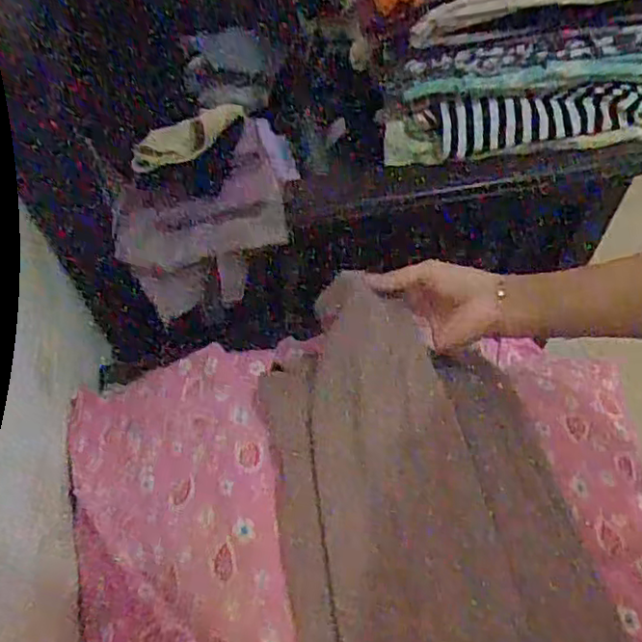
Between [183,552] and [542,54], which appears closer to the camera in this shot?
[183,552]

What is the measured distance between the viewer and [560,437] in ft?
1.756

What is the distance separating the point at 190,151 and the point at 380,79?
209mm

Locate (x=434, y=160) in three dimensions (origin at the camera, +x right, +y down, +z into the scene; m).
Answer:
(0.125, -0.178, 0.727)

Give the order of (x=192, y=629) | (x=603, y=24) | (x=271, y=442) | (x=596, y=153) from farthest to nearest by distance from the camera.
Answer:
(x=596, y=153), (x=603, y=24), (x=271, y=442), (x=192, y=629)

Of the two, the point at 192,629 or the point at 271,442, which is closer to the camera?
the point at 192,629

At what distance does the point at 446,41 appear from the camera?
64.1 centimetres

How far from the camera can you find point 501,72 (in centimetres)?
68.2

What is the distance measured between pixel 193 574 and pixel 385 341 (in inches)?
8.99

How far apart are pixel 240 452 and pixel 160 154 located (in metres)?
0.316

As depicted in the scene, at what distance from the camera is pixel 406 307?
52.7cm

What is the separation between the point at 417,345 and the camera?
1.742 ft

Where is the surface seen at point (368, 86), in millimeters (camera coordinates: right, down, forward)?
(50, -244, 683)

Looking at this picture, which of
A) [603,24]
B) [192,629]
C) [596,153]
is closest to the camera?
[192,629]

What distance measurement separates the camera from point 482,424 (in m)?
0.524

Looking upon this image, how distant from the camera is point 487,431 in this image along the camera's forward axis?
521mm

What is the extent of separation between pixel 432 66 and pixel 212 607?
537 millimetres

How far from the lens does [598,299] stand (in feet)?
1.620

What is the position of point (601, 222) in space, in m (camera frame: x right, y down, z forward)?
(0.339, -0.119, 0.793)

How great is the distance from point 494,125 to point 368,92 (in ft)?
0.471

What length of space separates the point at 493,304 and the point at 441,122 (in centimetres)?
28.0

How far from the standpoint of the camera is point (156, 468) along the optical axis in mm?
550

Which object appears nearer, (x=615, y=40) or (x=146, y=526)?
(x=146, y=526)
